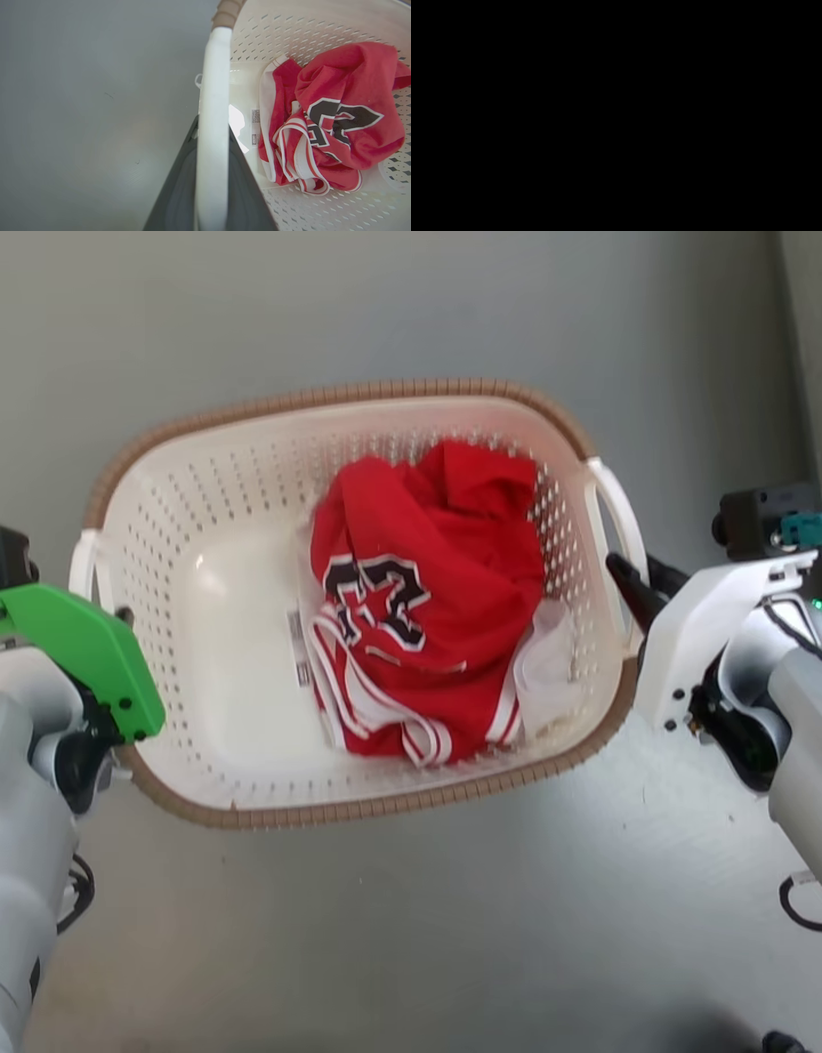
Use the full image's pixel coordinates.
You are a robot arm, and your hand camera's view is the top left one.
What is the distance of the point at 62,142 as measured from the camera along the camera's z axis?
217 millimetres

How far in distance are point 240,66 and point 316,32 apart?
0.304 ft

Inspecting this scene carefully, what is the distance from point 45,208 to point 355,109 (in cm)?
41.2

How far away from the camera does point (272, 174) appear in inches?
8.03

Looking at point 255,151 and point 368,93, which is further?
point 255,151

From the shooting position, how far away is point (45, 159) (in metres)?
0.21

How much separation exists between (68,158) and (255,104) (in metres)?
0.28

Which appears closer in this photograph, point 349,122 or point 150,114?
point 349,122

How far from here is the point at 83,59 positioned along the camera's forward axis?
0.730ft

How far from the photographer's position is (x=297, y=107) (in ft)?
0.63

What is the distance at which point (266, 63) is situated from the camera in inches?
8.73

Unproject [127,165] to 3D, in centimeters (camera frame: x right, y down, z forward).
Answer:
(-11.4, 8.1, 23.3)

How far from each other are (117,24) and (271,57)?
0.23 meters

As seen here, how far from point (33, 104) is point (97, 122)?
0.09 meters

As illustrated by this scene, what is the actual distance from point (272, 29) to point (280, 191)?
20.5 cm

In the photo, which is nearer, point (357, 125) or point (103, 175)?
point (357, 125)

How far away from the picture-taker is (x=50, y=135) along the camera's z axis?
0.21 meters

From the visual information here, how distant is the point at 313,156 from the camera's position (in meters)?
0.17

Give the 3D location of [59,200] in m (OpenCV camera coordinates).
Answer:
(-0.211, 0.131, 0.216)

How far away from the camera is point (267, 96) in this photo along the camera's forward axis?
0.702 ft

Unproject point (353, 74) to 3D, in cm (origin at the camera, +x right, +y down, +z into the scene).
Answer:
(13.3, -3.3, 13.6)
